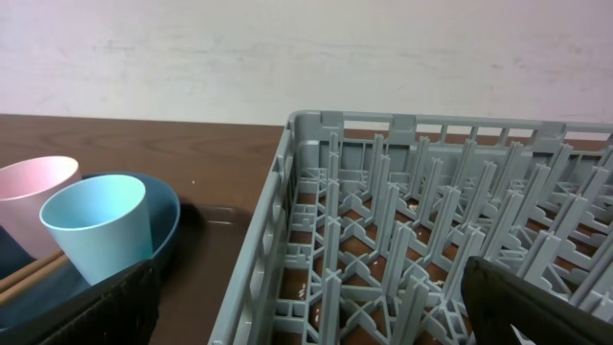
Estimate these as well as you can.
Prompt: If you faced the camera, which of your ears, right or left, would be nearer to the light blue cup @ (94, 216)?
Response: Right.

Prompt: Which way, right or left, would I slide the gripper in a photo edit to move it toward the light blue cup @ (94, 216)?
Response: Left.

